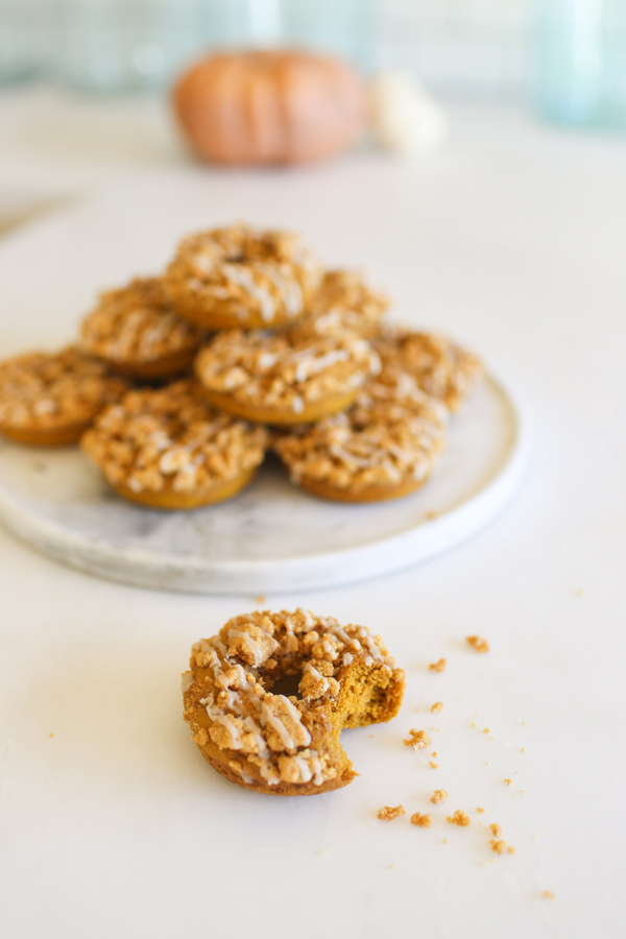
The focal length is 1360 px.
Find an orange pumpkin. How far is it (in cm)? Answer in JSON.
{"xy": [269, 107], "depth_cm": 94.3}
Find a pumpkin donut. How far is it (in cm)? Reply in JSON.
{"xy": [287, 718], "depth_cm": 49.4}
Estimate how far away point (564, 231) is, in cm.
90.3
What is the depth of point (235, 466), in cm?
58.8
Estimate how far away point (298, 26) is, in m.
1.089
